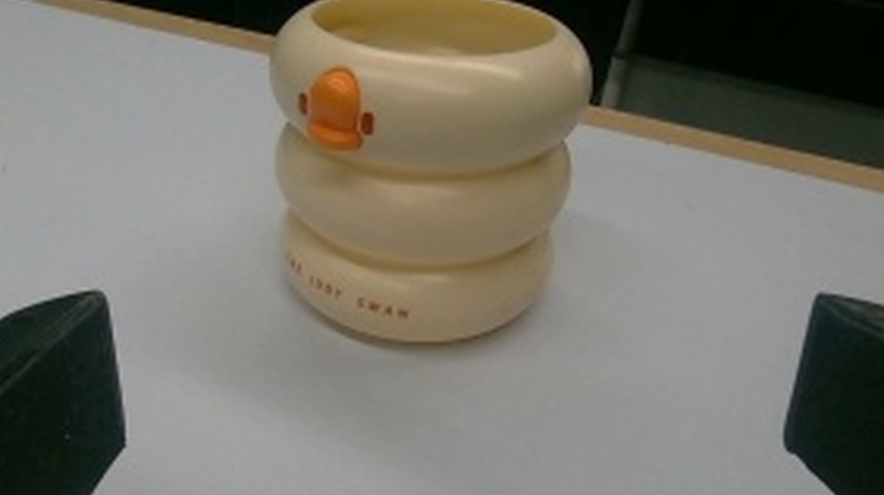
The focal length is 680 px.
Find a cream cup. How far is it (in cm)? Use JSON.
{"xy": [434, 79], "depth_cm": 18.2}
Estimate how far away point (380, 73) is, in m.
0.182
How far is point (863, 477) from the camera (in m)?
0.080
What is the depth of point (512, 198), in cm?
20.7
